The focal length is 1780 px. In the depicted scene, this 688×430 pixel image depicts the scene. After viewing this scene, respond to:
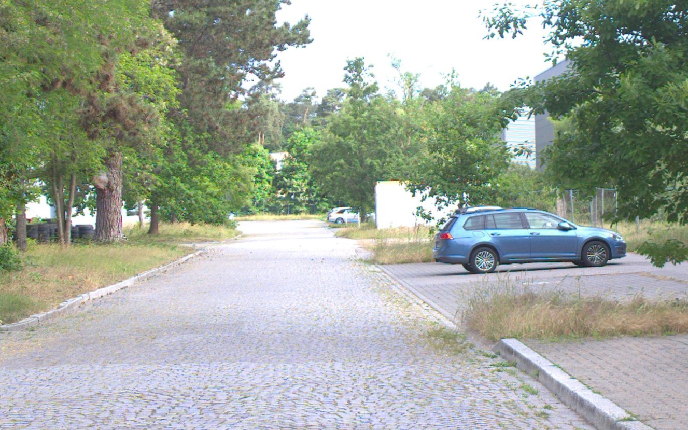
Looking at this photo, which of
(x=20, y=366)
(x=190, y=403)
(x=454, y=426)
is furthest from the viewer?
(x=20, y=366)

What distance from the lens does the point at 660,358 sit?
1634 cm

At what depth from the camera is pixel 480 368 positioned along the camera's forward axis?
56.6 feet

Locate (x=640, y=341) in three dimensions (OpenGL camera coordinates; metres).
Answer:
(3.05, -1.29, -18.35)

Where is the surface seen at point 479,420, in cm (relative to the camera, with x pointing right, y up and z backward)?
(99, -150, -1304)

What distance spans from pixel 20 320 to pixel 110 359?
7029 mm

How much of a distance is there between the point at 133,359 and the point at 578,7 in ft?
21.8

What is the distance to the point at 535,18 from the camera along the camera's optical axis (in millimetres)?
21078

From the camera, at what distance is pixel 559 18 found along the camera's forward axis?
20.9 meters

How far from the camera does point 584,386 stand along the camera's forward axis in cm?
1438

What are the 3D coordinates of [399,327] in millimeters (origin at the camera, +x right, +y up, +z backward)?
(732, -1478, -23502)

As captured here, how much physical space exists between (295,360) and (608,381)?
417 centimetres

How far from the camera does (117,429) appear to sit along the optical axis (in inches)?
494

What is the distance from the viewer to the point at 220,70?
55285 mm

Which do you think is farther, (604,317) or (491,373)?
(604,317)

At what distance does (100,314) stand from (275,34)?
3171 centimetres

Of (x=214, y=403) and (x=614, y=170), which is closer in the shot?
(x=214, y=403)

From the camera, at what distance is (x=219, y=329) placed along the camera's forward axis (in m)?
22.5

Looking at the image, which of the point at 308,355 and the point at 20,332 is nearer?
the point at 308,355

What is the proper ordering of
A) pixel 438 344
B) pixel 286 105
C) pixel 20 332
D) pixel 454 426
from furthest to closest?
pixel 286 105
pixel 20 332
pixel 438 344
pixel 454 426

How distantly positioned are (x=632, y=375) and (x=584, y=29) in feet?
22.0

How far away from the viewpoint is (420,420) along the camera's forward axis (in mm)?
12973

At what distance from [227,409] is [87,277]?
2355 cm
